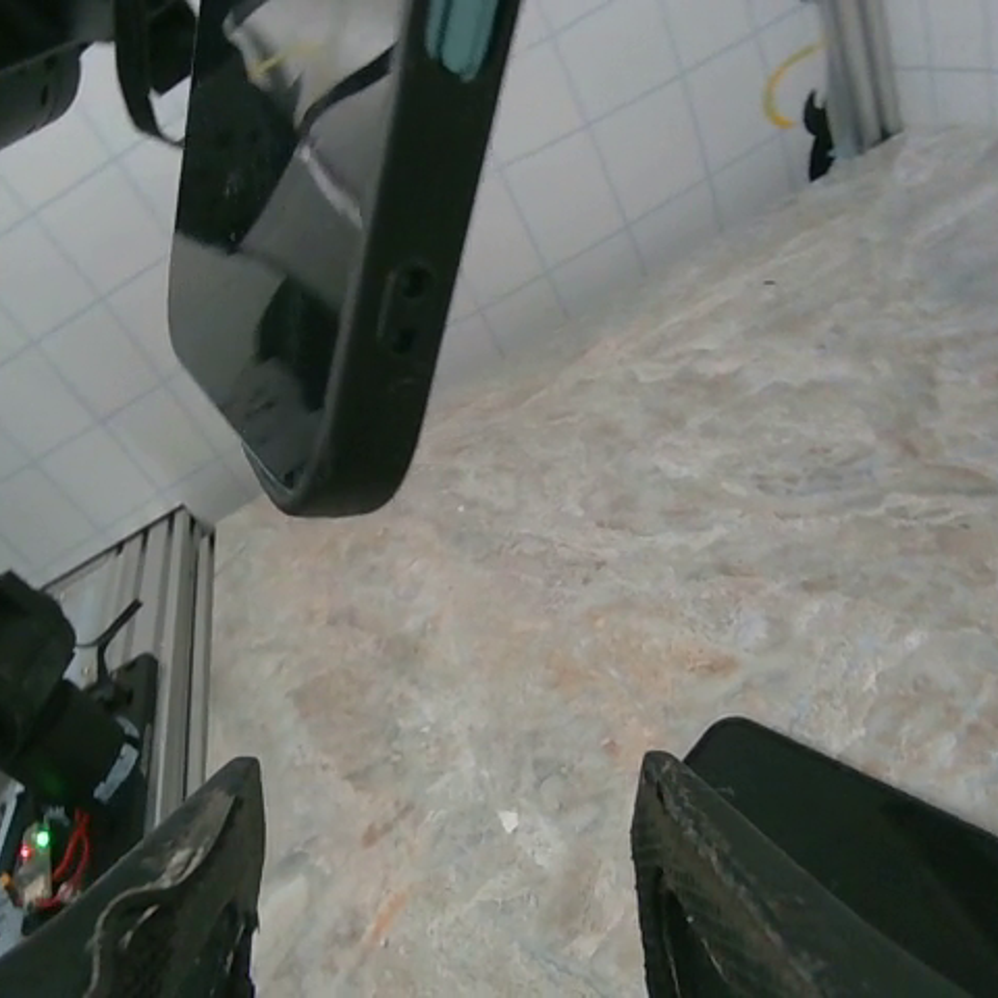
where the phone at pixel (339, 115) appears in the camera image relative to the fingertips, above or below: above
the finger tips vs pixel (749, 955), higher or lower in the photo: higher
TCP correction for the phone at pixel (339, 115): left by 0 in / up by 3 in
